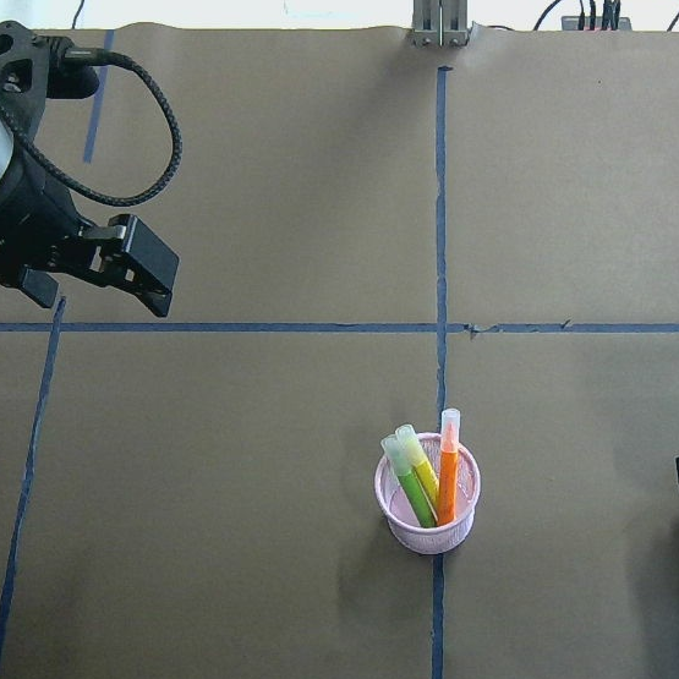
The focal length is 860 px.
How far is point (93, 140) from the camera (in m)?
0.98
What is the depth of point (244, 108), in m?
0.99
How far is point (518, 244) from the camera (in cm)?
93.9
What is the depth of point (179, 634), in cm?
78.6
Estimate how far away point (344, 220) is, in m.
0.94
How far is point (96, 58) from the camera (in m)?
0.50
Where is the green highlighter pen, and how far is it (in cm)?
(393, 449), 73.6 cm
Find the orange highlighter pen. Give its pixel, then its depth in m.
(448, 444), 0.741 m
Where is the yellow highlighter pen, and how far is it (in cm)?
(416, 452), 75.0 cm
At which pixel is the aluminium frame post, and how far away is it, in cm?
(439, 17), 99.2 cm
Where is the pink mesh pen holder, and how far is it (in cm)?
(430, 443), 75.8 cm
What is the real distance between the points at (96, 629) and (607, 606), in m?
0.47
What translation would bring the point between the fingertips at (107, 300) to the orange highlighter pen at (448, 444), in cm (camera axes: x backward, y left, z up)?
-10.2, -25.3, -11.0
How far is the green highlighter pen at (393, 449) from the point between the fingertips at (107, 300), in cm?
25.5
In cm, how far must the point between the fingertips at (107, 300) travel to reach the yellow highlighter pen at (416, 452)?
27.7
